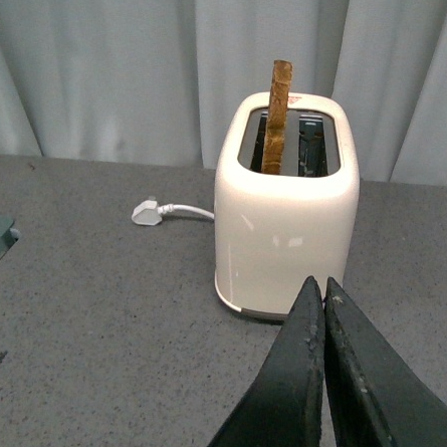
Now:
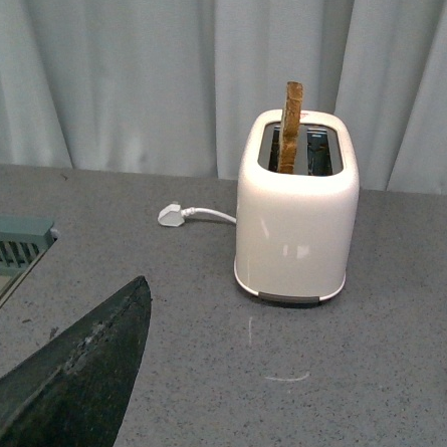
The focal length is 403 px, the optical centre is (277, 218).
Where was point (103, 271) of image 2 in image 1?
[66, 280]
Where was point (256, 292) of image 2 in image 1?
[239, 308]
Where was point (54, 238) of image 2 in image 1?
[15, 239]
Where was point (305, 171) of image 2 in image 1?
[295, 169]
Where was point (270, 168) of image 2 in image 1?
[253, 167]
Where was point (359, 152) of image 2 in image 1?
[359, 139]
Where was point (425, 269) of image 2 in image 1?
[433, 276]
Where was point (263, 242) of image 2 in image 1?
[245, 254]
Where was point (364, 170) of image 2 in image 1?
[365, 159]
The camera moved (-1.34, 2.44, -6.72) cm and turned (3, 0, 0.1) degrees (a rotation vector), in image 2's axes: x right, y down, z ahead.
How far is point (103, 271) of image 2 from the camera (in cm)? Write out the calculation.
In image 1: (66, 280)
Lens distortion: small
With the camera's turn undone = (66, 280) rotated by (-3, 0, -0.1) degrees = (64, 302)
Parallax in x = 64 - 103 = -39 px
Pixels from centre = 64 - 277 = -213 px
Depth = (focal length * move right - pixels from centre * move ahead) / parallax = (403 * (-1.34) - (-213) * (-6.72)) / (-39) = (-540.02 - 1431.36) / (-39) = -1971.38 / (-39) = 50.5 cm
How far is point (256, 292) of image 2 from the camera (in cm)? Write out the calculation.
In image 1: (239, 308)
Lens distortion: small
With the camera's turn undone = (239, 308) rotated by (-3, 0, -0.1) degrees = (239, 331)
Parallax in y = 331 - 292 = 39 px
Pixels from centre = 331 - 218 = 113 px
Depth = (focal length * move down - pixels from centre * move ahead) / parallax = (403 * 2.44 - 113 * (-6.72)) / 39 = (983.32 - (-759.36)) / 39 = 1742.68 / 39 = 44.7 cm
